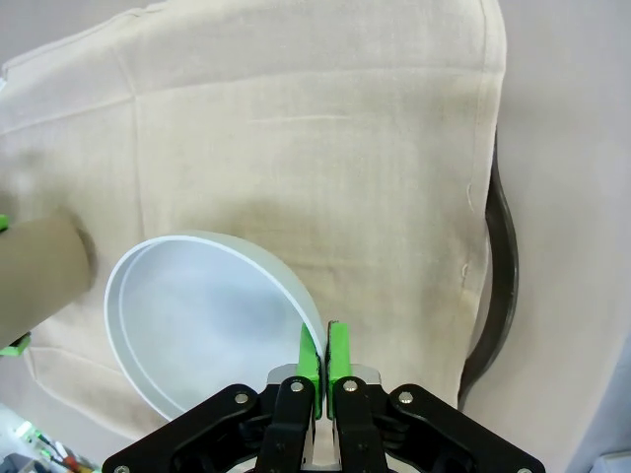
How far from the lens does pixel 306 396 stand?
3.97 inches

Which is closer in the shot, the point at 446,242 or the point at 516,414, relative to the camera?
the point at 446,242

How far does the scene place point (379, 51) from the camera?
15.1cm

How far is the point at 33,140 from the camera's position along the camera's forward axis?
0.210m

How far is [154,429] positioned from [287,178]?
228 mm

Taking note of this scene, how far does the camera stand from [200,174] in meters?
0.192

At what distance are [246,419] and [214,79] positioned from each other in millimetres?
164

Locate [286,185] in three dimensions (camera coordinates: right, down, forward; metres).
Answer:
(-0.016, -0.030, 0.184)

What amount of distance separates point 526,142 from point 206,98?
173 mm

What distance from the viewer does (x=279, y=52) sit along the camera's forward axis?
0.161 m

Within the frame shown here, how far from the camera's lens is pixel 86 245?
229mm

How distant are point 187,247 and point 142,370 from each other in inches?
3.04

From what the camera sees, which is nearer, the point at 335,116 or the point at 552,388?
the point at 335,116

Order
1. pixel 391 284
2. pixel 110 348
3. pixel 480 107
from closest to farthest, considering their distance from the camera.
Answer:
pixel 480 107
pixel 391 284
pixel 110 348

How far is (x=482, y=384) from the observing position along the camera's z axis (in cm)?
20.1

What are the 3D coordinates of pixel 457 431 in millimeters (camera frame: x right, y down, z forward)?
(39, 52, 85)

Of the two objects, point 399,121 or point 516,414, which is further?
point 516,414

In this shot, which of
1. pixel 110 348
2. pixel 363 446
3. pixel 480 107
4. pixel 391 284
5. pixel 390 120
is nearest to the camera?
pixel 363 446

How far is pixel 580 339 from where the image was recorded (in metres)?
0.179

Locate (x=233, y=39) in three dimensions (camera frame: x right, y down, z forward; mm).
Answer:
(-43, -105, 161)

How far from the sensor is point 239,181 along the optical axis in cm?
18.8

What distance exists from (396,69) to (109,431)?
0.417 metres

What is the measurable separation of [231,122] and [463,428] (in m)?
0.173
